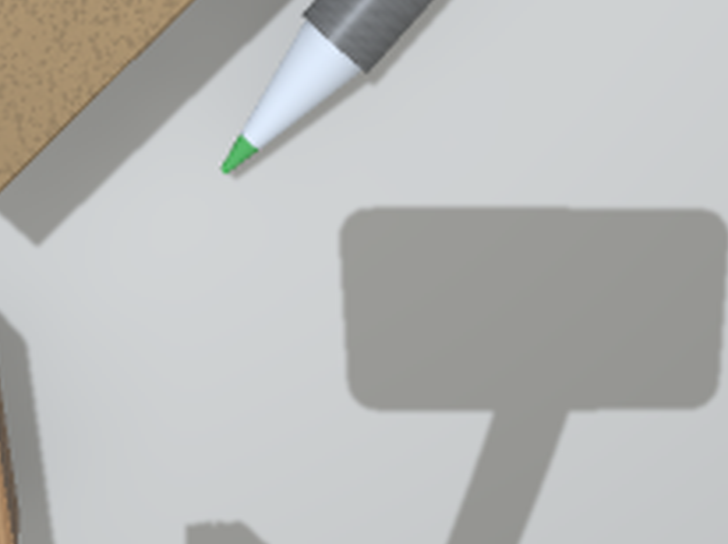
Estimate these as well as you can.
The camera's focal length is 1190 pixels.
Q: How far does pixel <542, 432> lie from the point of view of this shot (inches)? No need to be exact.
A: From the lens, pixel <542, 432> is about 12 inches away.
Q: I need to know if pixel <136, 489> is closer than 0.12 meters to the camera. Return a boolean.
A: False
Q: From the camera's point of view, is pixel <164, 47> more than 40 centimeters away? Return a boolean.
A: False
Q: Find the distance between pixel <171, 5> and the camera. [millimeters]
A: Pixel <171, 5> is at a depth of 197 millimeters.
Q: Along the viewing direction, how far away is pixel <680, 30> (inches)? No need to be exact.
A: In camera coordinates, pixel <680, 30> has a depth of 10 inches.
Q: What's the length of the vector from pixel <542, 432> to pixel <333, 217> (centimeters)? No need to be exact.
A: The distance separating pixel <542, 432> and pixel <333, 217> is roughly 8 centimeters.
